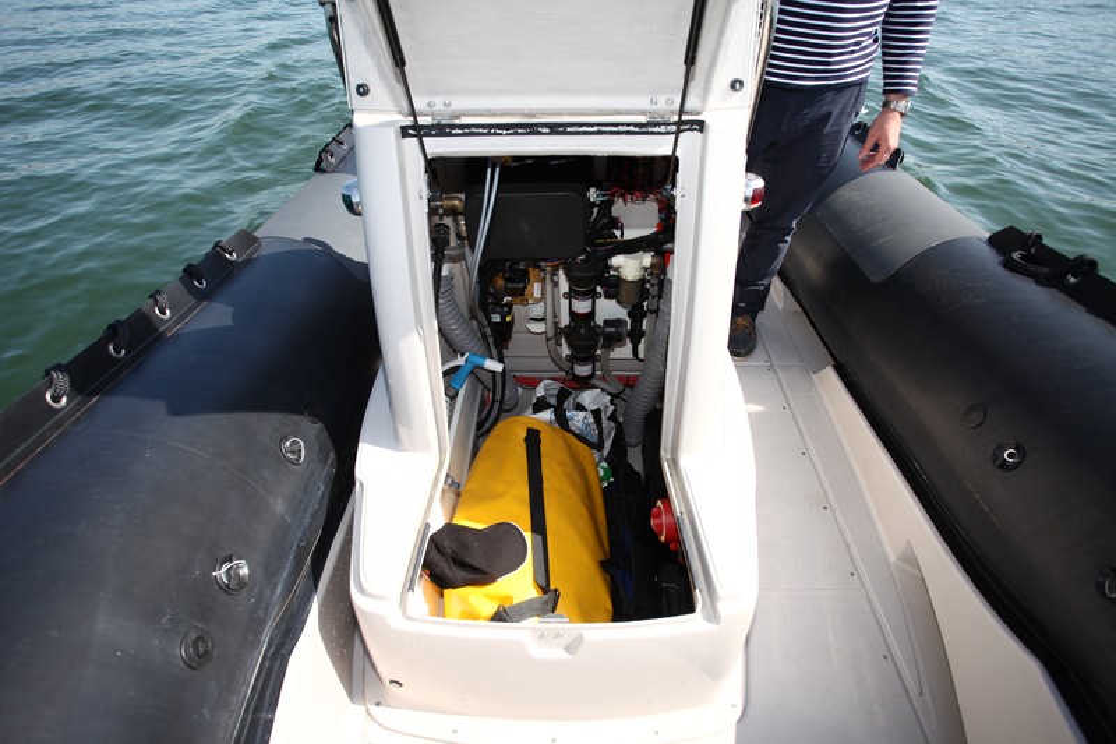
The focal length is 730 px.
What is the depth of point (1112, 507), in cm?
149.9
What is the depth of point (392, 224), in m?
1.413
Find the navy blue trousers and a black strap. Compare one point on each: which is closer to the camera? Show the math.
Navy blue trousers: pixel (788, 175), depth ~ 229.8 cm
Black strap: pixel (536, 542), depth ~ 164.8 cm
Comparison: 164.8 < 229.8
Closer: black strap
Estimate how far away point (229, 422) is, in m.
1.636
